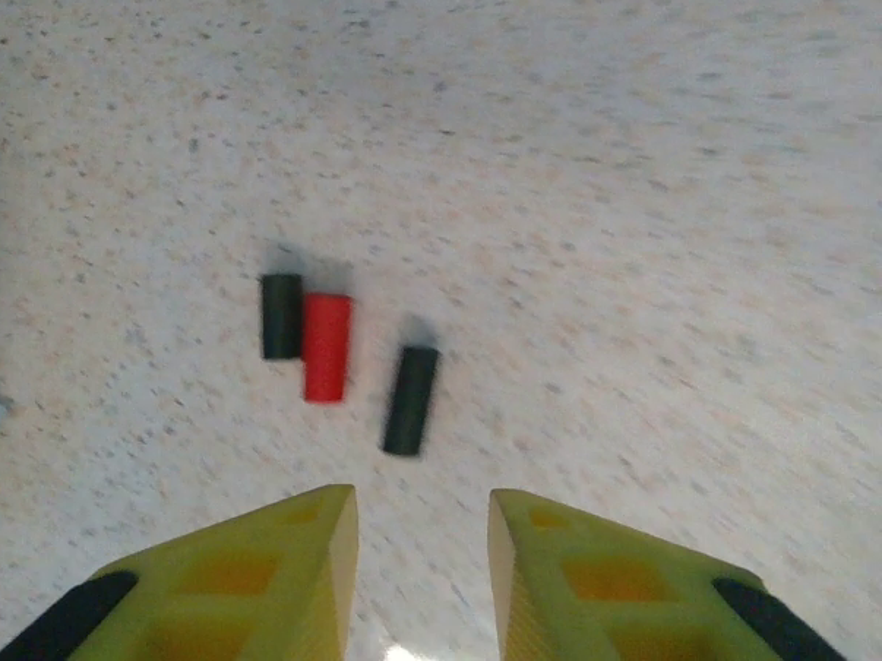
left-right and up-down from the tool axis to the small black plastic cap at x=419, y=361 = 1 millimetre to the left, 32 millimetres down
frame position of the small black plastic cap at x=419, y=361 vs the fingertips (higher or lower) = higher
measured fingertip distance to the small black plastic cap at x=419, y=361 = 104 millimetres
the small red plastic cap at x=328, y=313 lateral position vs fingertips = 32 millimetres to the left
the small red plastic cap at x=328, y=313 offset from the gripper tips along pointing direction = 105 millimetres
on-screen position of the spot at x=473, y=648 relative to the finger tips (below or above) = below
